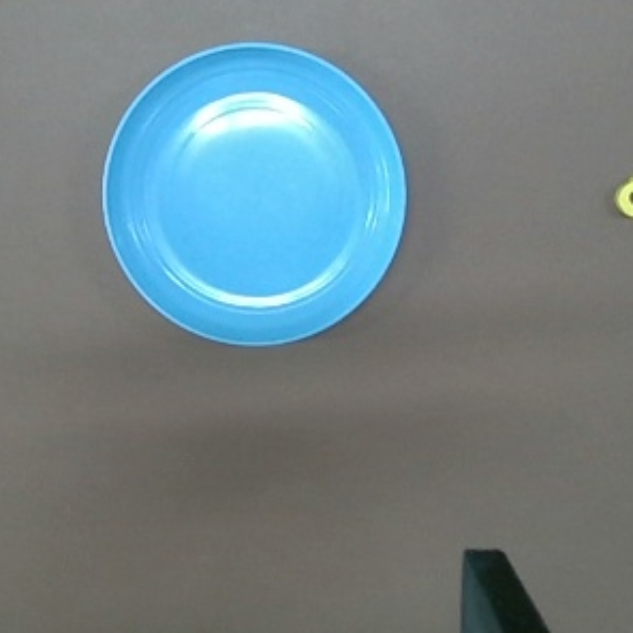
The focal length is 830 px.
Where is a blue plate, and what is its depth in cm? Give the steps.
Location: (255, 191)
Opposite edges: (103, 194), (405, 194)
Span in pixels = 405 - 103 = 302 px
Real span ≈ 19.7 cm
Depth = focal length × real span / span in pixels = 830 × 19.7 / 302 = 54.1 cm
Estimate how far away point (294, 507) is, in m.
0.59
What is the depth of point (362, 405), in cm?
58.1
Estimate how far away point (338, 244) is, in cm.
56.0
